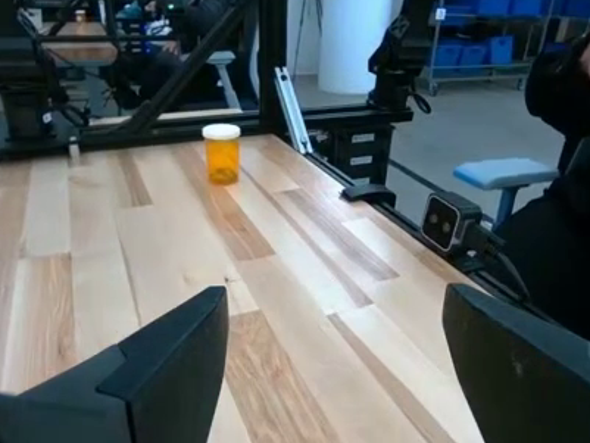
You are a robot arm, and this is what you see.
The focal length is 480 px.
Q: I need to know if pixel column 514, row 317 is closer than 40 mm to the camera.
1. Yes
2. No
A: 2. No
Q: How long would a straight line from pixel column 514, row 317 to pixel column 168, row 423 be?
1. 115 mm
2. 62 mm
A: 2. 62 mm
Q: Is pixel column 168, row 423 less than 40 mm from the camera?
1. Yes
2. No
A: 2. No
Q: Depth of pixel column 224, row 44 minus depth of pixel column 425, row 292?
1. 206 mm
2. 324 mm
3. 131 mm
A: 2. 324 mm
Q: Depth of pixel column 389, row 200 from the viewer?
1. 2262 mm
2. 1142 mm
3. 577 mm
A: 3. 577 mm
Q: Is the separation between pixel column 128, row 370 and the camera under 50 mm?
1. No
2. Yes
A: 1. No
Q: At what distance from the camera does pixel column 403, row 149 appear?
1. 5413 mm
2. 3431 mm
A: 2. 3431 mm
